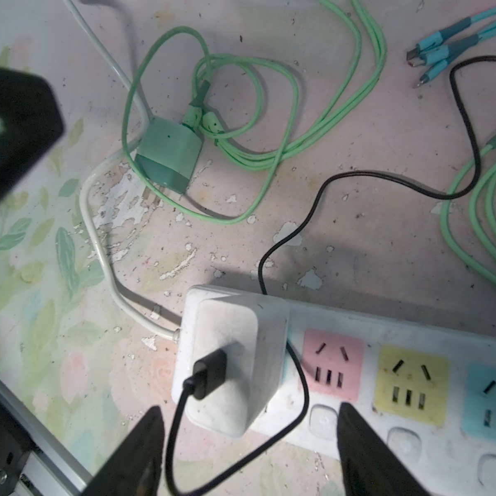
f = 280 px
[request] From the gripper's point of view, is the white adapter located at (241, 324) at most 0.02 m off center from its aim line?
[reply] Yes
[request] Would the fingertips undershoot the level of the white adapter located at (241, 324) were the gripper moved 0.01 m forward along its axis?
[reply] Yes
